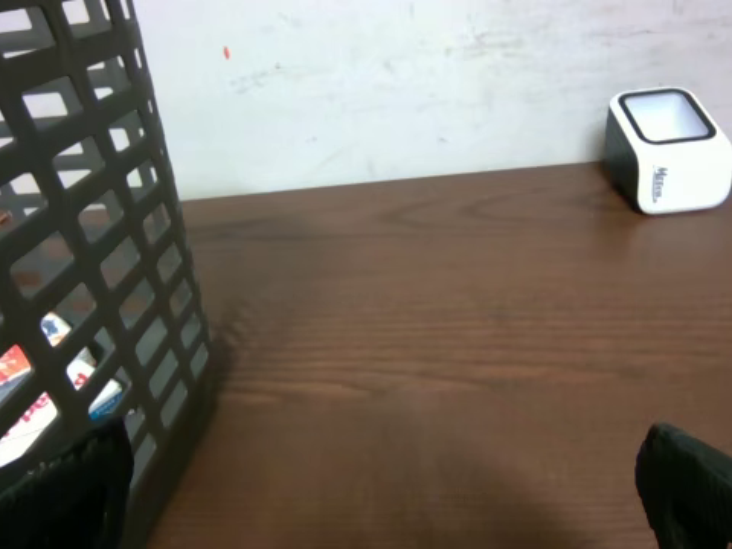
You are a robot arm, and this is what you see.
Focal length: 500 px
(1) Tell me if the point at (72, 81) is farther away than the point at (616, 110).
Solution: no
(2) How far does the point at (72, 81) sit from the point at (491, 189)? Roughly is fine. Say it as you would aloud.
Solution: forty-five centimetres
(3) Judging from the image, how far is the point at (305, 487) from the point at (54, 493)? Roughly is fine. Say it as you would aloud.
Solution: twenty-two centimetres
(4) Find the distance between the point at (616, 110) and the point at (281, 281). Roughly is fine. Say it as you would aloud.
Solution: thirty-seven centimetres
